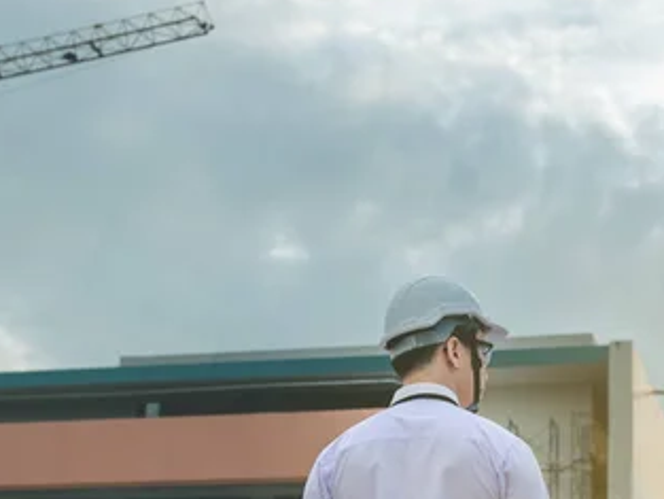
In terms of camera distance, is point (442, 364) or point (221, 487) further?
point (221, 487)

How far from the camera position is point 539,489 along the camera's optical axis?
3.02 metres

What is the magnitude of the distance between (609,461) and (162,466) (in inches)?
426

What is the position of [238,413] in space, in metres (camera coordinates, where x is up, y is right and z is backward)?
(-4.28, -2.44, -40.48)

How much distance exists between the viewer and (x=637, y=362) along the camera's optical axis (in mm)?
37444

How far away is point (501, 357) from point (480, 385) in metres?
33.2

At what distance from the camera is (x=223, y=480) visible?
37388 mm

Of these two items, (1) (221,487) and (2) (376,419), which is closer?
(2) (376,419)

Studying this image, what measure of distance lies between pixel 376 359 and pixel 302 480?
3458 millimetres

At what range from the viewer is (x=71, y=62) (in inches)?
2995

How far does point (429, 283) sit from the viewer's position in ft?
10.5

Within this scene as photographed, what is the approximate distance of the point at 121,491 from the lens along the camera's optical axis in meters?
39.0

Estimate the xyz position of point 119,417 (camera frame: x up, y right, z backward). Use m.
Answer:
(-4.55, -5.76, -41.92)

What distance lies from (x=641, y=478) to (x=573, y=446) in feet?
6.19

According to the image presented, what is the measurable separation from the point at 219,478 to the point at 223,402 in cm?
367

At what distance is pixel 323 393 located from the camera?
39.6 metres

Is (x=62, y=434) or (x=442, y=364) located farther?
(x=62, y=434)

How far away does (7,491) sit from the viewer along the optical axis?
39369mm

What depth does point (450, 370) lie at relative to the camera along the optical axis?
3188mm

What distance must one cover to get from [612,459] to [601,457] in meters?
0.58

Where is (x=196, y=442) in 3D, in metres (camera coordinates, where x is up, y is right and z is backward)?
(-4.74, -3.33, -37.91)
